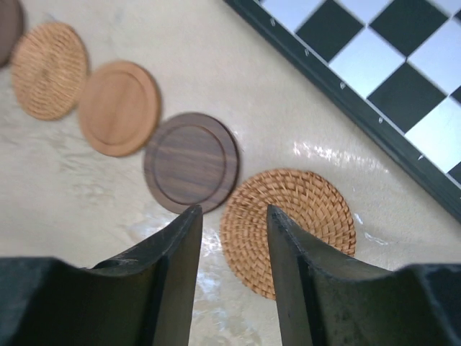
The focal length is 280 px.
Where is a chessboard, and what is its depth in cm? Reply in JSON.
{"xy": [383, 58], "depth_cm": 19.0}
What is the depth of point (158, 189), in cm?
25.2
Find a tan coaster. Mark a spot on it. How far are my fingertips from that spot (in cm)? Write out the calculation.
Where the fingertips would meet: at (233, 211), depth: about 14.9 cm
Tan coaster: at (119, 107), depth: about 26.4 cm
Ahead = object depth - fingertip depth = 26.4 - 14.9 = 11.5 cm
Right of the fingertips: about -10.8 cm
Down from the fingertips: about -8.3 cm
Distance = sqrt(ahead^2 + right^2 + down^2) = sqrt(11.5^2 + (-10.8)^2 + (-8.3)^2) = 17.8 cm
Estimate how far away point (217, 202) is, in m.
0.24
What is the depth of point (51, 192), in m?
0.29
